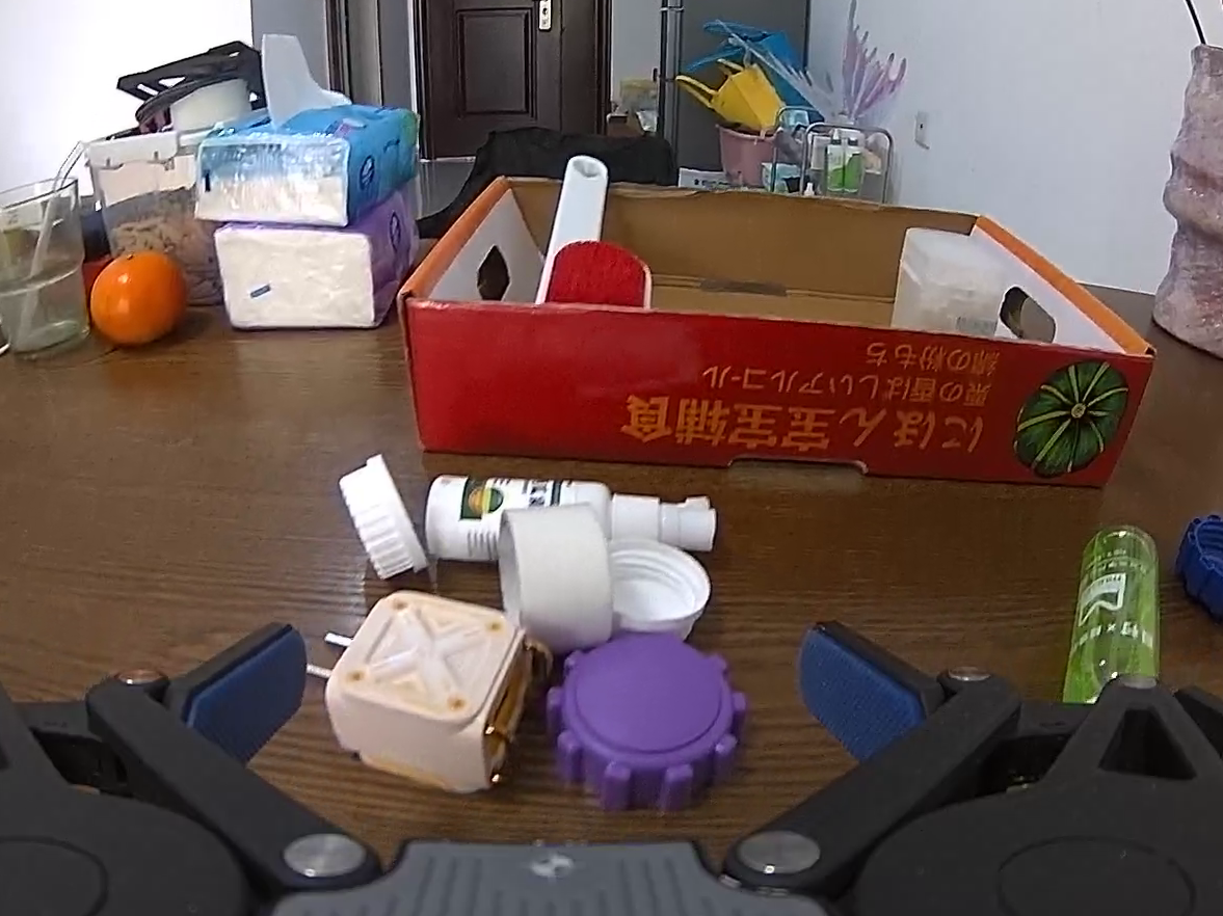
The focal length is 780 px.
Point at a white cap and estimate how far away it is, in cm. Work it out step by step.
Location: (371, 497)
Endpoints: (359, 468), (404, 571)
Size in pixels = √((404 − 359)² + (571 − 468)²) = 112 px
True size ≈ 3.6 cm
Distance = focal length × true size ÷ size in pixels = 780 × 3.6 ÷ 112 = 25.1 cm
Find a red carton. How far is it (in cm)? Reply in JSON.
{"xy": [764, 348], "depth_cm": 28.5}
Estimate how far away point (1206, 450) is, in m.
0.332
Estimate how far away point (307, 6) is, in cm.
273.7
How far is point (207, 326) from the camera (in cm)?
46.0
